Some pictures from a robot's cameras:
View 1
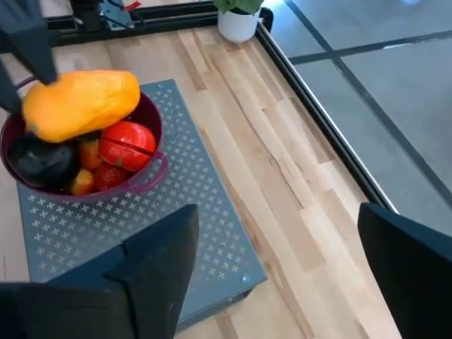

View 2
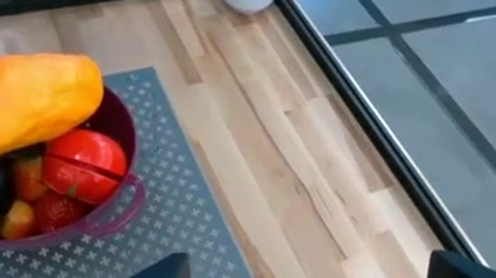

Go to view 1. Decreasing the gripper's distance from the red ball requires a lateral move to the left.
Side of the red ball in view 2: left.
